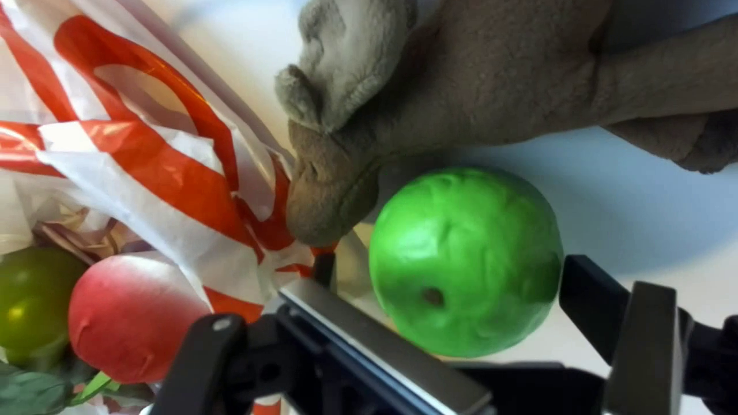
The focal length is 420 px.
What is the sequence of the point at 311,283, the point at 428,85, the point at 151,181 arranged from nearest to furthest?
the point at 311,283, the point at 428,85, the point at 151,181

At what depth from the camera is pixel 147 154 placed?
18.1cm

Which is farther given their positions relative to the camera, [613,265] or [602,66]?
[613,265]

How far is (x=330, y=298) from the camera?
0.11 metres

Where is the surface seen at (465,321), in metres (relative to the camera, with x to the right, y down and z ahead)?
(0.032, 0.038, 0.146)

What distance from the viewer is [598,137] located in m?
0.18

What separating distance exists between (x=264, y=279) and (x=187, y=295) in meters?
0.06

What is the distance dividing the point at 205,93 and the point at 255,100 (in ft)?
0.08

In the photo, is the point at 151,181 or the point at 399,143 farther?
the point at 151,181

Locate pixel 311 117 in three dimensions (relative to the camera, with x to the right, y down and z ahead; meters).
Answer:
(-0.021, -0.032, 0.147)

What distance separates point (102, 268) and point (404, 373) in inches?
8.85

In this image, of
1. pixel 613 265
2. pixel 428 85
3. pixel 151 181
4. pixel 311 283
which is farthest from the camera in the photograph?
pixel 613 265

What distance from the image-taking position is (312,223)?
0.17m

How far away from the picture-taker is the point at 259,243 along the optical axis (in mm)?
211

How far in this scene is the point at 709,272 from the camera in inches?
7.85

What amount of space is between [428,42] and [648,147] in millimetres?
96

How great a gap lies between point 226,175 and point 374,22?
115 mm

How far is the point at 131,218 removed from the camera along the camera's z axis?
180mm

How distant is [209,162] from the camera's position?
7.46 inches

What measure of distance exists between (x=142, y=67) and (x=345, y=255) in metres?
0.13

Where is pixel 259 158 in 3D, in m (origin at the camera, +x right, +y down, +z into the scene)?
(-0.055, -0.025, 0.207)

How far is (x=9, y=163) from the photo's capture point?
7.64 inches

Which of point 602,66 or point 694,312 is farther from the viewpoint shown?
point 694,312
